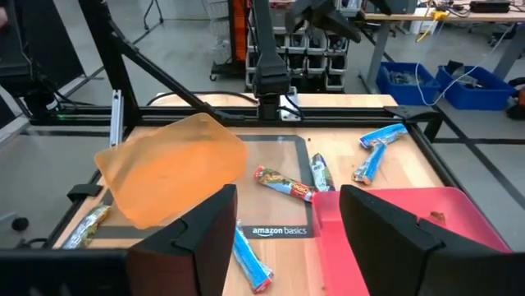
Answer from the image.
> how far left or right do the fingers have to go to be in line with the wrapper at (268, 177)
0.1 cm to the left
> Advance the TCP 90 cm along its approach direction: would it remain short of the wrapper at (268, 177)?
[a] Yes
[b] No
b
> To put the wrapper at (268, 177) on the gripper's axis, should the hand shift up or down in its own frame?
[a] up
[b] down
b
